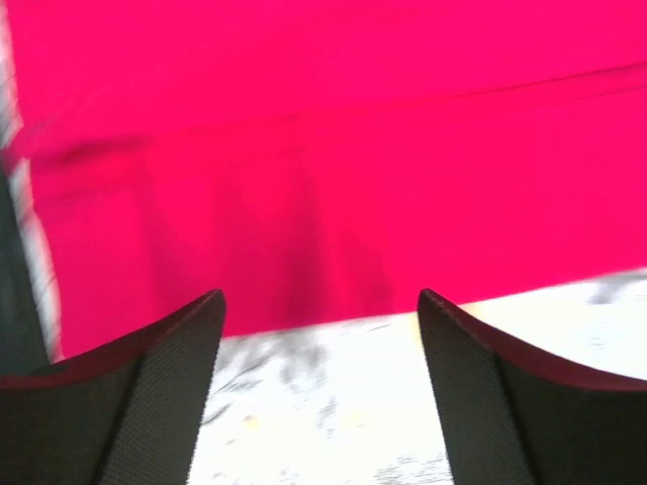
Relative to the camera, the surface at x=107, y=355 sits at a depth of 8.5 cm.
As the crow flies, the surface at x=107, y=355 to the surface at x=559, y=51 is 24.9 cm.
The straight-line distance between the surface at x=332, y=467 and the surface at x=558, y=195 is 20.6 cm.
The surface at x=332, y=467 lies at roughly 24.0 cm from the camera.
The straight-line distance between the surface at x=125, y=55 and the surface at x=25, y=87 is 6.1 cm.
